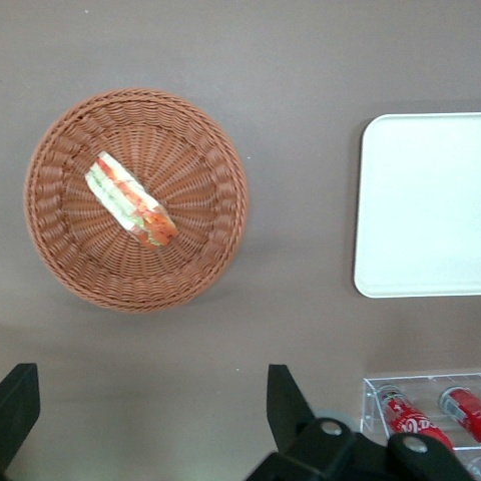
object width the round reddish-brown wicker basket (cm): 28.9
the sandwich breadth (cm): 4.8
estimated depth of the sandwich (cm): 44.8
the cream rectangular tray distance from viewpoint (cm): 56.2
